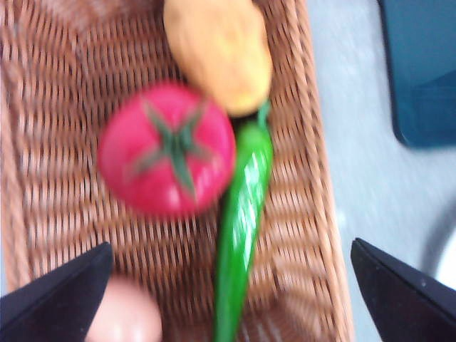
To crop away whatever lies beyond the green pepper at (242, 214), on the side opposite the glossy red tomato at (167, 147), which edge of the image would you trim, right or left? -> Right.
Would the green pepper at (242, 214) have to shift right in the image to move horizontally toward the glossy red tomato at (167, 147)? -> No.
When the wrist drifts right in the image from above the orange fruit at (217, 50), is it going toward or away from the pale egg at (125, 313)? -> Away from.
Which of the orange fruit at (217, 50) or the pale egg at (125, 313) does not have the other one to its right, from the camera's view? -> The orange fruit.
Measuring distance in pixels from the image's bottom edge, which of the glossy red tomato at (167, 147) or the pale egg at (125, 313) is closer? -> The pale egg.
